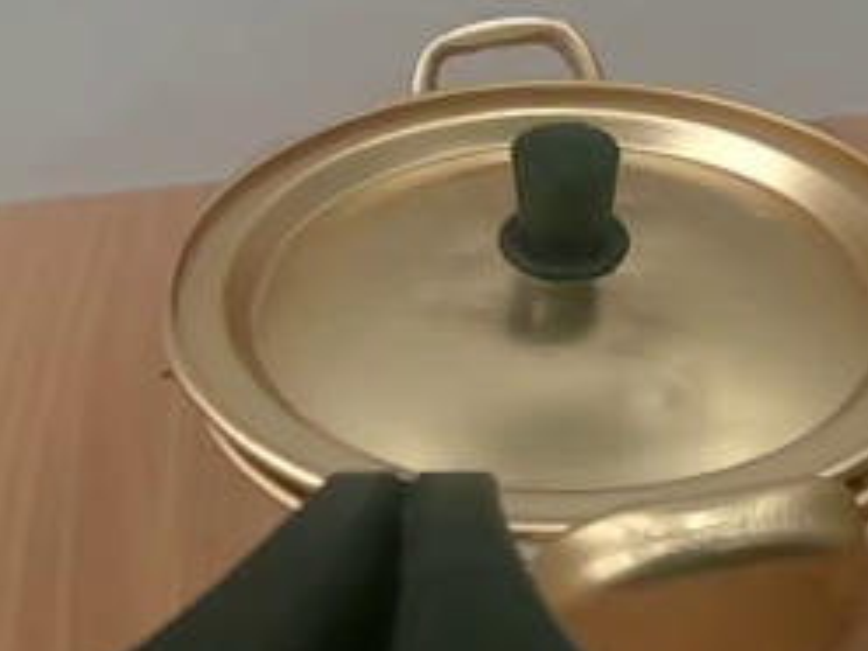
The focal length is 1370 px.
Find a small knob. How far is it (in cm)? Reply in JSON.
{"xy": [565, 204], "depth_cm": 28.0}
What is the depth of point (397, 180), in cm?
33.7
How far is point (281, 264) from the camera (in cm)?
30.6
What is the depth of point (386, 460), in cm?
24.6
